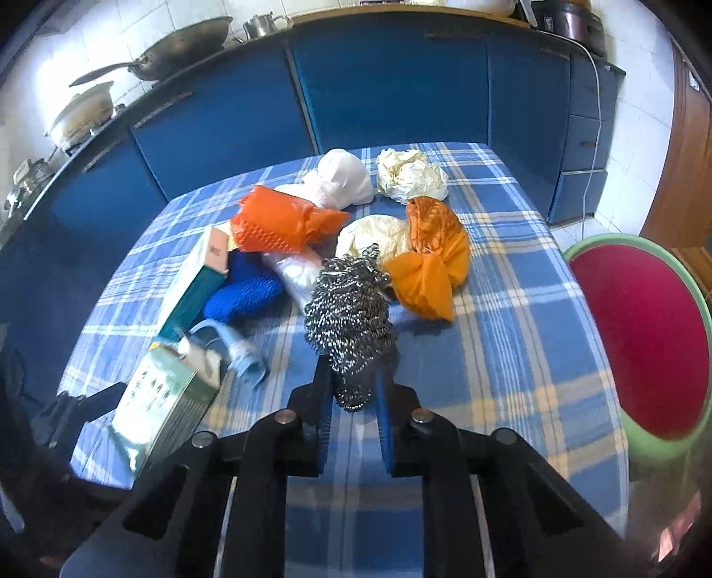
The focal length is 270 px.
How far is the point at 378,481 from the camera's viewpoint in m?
0.102

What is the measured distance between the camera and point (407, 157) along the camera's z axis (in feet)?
0.652

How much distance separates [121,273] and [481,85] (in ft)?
2.658

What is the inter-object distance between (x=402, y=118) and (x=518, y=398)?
595mm

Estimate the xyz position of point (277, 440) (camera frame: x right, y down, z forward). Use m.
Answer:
(-0.022, 0.041, 0.068)

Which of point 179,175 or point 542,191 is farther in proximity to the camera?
point 542,191

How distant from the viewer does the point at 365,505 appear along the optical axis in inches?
3.76

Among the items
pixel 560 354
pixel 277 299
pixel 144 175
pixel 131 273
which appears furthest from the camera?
pixel 144 175

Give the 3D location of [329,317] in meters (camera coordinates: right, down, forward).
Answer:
(-0.011, 0.010, 0.118)

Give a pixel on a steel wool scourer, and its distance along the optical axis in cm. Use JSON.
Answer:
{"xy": [349, 311], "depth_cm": 11.5}

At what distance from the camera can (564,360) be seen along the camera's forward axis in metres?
0.112

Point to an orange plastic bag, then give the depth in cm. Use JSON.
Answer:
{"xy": [432, 262], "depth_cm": 12.9}

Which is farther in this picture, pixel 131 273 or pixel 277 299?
pixel 131 273

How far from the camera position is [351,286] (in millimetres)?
120

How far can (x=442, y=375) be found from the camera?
12.7 centimetres

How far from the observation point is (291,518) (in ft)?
0.314

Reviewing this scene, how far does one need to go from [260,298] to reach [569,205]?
3.916ft

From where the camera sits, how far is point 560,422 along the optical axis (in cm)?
9.4
